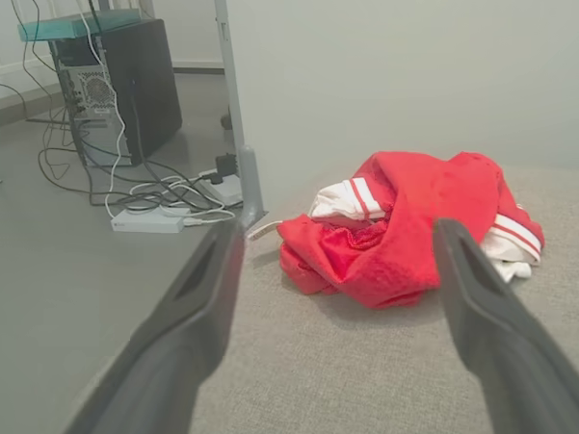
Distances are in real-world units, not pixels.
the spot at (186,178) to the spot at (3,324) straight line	683 mm
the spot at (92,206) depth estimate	1527 mm
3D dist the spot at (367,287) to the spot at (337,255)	40 mm
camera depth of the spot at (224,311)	90 mm
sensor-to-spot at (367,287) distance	297 mm
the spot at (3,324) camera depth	1086 mm
